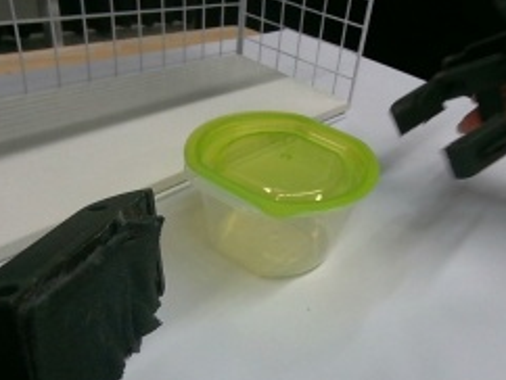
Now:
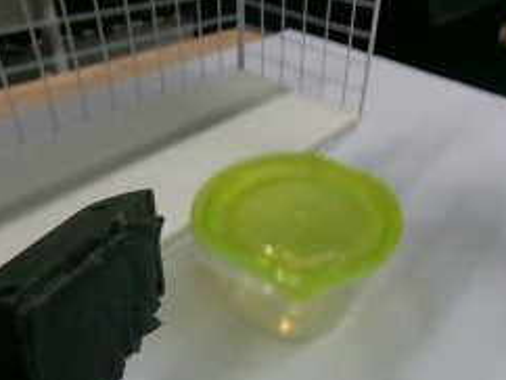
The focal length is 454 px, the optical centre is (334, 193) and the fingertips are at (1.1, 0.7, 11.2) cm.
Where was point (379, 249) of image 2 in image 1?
[356, 191]
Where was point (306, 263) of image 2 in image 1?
[289, 195]
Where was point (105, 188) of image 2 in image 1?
[104, 138]
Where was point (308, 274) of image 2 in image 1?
[290, 204]
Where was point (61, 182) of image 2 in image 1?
[63, 129]
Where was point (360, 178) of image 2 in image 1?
[342, 137]
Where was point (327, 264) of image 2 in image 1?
[307, 196]
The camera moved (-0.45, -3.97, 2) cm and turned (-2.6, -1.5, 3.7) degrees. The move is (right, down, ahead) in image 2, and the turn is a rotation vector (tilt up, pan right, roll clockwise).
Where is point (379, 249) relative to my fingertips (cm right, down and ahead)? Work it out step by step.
Same point in image 1: (356, 191)
Lens distortion: small
Corrected for the turn = (356, 191) rotated by (2.6, 1.5, -3.7) degrees = (367, 169)
Parallax in y = 169 − 249 = -80 px
Pixels from centre = 169 − 193 = -24 px
Depth = (focal length × move down − pixels from centre × move ahead) / parallax = (454 × (-3.97) − (-24) × 2) / (-80) = (-1802.38 − (-48)) / (-80) = -1754.38 / (-80) = 21.9 cm
Right of the camera = (x − centre x) × depth / focal length = (379 − 334) × 21.9 / 454 = 2.2 cm
Down from the camera = (y − centre y) × depth / focal length = (249 − 193) × 21.9 / 454 = 2.7 cm
Offset = (right, down, depth) − fingertips = (2.2, 2.7, 21.9) − (1.1, 0.7, 11.2) = (1.1, 2.0, 10.7) cm
Between the fingers? no
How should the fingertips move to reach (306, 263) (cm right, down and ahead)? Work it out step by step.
Same point in image 1: (289, 195)
Lens distortion: small
Corrected for the turn = (289, 195) rotated by (2.6, 1.5, -3.7) degrees = (300, 177)
Parallax in y = 177 − 263 = -86 px
Pixels from centre = 177 − 193 = -16 px
Depth = (focal length × move down − pixels from centre × move ahead) / parallax = (454 × (-3.97) − (-16) × 2) / (-86) = (-1802.38 − (-32)) / (-86) = -1770.38 / (-86) = 20.6 cm
Right of the camera = (x − centre x) × depth / focal length = (306 − 334) × 20.6 / 454 = -1.3 cm
Down from the camera = (y − centre y) × depth / focal length = (263 − 193) × 20.6 / 454 = 3.2 cm
Offset = (right, down, depth) − fingertips = (-1.3, 3.2, 20.6) − (1.1, 0.7, 11.2) = (-2.4, 2.5, 9.4) cm
Between the fingers? no
